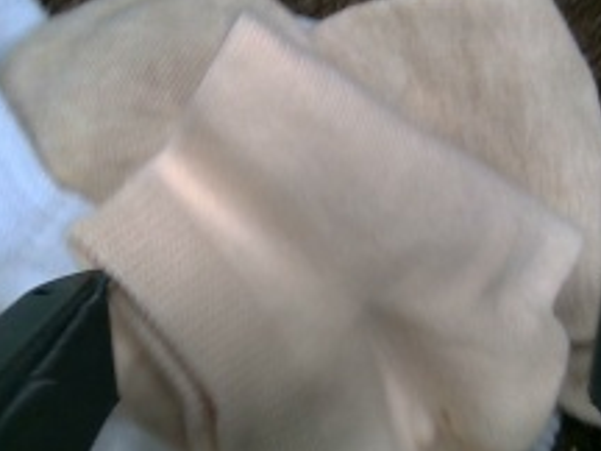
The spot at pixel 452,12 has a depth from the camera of 13.4 cm.
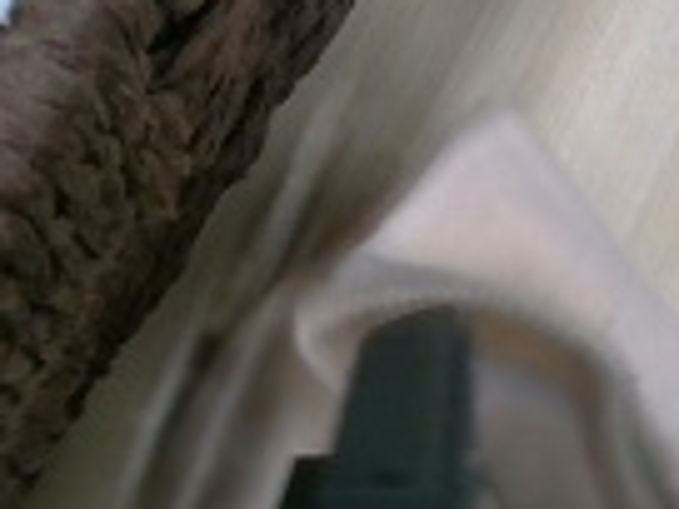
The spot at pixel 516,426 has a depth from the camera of 17.3 cm.
